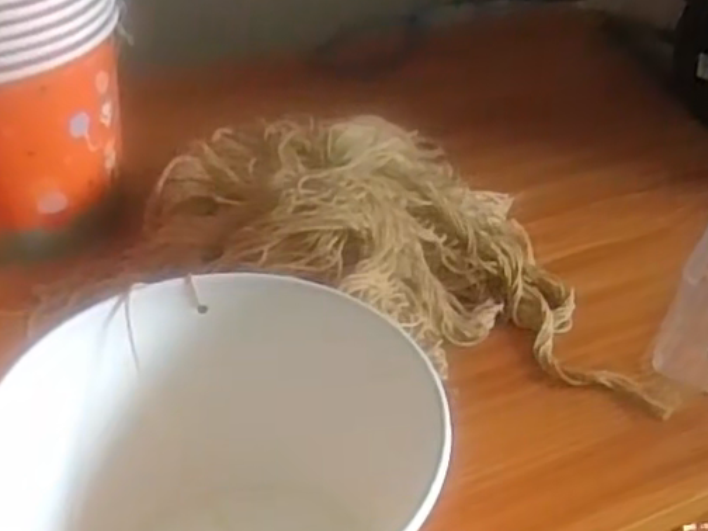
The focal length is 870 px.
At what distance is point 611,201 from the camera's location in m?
0.658

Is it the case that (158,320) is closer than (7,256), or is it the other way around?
(158,320)

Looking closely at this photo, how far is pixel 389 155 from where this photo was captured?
0.562 metres

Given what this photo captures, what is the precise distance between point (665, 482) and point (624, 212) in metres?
0.249

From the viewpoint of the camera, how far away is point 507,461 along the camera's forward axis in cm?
46.2

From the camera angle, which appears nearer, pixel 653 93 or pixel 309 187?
pixel 309 187

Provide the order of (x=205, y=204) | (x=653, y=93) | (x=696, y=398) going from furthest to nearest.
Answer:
(x=653, y=93) → (x=205, y=204) → (x=696, y=398)

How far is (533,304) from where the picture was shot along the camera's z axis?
539mm

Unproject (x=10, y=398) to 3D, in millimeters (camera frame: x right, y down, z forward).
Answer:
(-123, 49, 324)

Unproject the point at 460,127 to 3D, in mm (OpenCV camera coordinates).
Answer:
(93, -117, 758)

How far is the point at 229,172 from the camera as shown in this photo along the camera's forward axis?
1.810ft

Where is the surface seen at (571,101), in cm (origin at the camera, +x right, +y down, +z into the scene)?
(18.7, -13.9, 74.7)

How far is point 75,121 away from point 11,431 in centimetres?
26.7

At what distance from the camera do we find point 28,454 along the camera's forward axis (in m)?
0.335

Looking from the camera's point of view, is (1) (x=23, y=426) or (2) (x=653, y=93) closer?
(1) (x=23, y=426)

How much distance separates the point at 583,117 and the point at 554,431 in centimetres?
34.6

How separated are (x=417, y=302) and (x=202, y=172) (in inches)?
6.07

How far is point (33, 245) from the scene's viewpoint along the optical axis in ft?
1.911

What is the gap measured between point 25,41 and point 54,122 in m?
0.046

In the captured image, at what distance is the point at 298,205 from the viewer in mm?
500

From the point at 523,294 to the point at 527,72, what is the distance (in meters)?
0.302

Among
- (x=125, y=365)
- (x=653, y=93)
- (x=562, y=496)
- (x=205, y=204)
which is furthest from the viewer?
(x=653, y=93)

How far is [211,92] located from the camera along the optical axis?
2.620 ft
